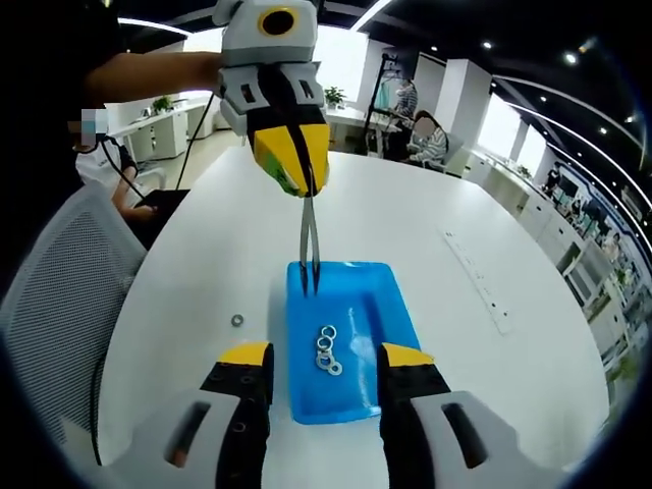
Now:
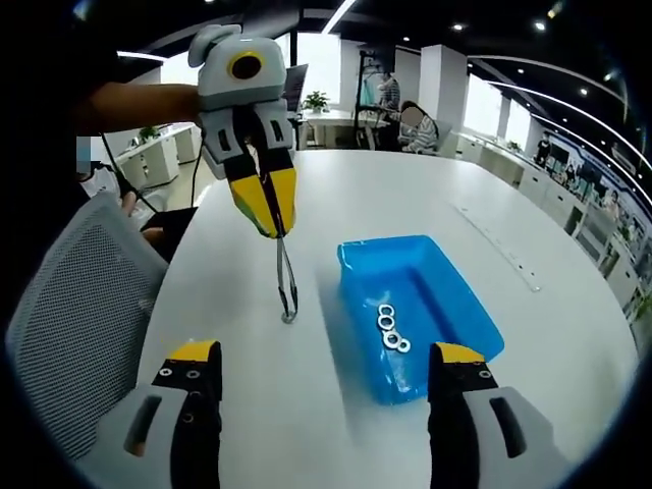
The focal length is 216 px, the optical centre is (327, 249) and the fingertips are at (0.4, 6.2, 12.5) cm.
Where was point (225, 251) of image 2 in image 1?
[206, 243]
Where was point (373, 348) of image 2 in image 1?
[302, 368]
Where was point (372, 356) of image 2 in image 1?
[298, 375]
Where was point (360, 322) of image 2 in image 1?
[293, 341]
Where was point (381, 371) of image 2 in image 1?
[306, 391]
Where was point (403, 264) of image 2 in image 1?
[359, 288]
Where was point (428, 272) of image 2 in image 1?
[381, 300]
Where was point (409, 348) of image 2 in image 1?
[340, 372]
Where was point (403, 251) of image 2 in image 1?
[360, 276]
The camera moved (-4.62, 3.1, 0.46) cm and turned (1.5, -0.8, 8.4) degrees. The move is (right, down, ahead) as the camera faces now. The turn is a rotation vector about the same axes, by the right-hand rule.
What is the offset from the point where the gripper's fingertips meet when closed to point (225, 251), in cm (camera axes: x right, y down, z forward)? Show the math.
Same point in image 1: (206, 243)
Lens distortion: too large to triangulate
Estimated depth ≈ 29.6 cm
Right of the camera ≈ -15.1 cm
Down from the camera ≈ 0.3 cm
Offset = (right, down, depth) - fingertips = (-15.1, 0.3, 29.6) - (0.4, 6.2, 12.5) = (-15.5, -5.9, 17.1) cm
Between the fingers? no
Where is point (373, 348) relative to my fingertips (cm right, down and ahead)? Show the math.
Same point in image 1: (302, 368)
Lens distortion: too large to triangulate
Estimated depth ≈ 15.7 cm
Right of the camera ≈ 3.7 cm
Down from the camera ≈ 8.0 cm
Offset = (right, down, depth) - fingertips = (3.7, 8.0, 15.7) - (0.4, 6.2, 12.5) = (3.3, 1.8, 3.2) cm
Between the fingers? no
